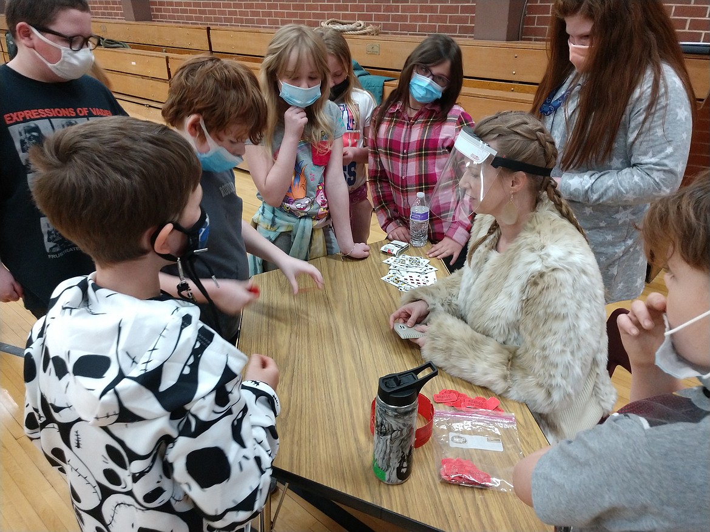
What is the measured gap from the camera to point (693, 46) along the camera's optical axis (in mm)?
2887

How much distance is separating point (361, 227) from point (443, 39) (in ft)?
3.72

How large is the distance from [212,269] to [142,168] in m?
0.77

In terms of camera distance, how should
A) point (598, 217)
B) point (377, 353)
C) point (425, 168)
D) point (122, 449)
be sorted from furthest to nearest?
point (425, 168)
point (598, 217)
point (377, 353)
point (122, 449)

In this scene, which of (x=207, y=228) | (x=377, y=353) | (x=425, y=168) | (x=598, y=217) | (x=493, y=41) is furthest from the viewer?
(x=493, y=41)

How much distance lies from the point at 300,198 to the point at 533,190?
1.00 m

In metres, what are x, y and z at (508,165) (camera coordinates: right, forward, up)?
(0.47, 1.39, 0.31)

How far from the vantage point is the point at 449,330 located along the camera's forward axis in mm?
1351

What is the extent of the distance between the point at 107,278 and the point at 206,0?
292 inches

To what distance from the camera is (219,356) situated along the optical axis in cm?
76

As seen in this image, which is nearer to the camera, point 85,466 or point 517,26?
point 85,466

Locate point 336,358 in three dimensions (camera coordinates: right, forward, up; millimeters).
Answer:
(-56, 1377, -281)

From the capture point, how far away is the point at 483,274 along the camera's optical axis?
1.50 m

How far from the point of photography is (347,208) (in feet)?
7.07

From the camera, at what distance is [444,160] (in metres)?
2.18

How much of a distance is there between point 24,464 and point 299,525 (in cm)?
130

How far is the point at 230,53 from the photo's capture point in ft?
19.9

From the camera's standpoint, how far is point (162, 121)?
21.5 feet

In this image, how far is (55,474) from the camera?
1.99 m

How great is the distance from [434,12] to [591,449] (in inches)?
187

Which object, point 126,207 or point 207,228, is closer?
point 126,207

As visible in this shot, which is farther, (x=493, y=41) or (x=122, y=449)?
(x=493, y=41)

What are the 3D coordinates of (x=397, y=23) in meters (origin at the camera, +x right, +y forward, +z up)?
(0.45, 4.87, 2.60)
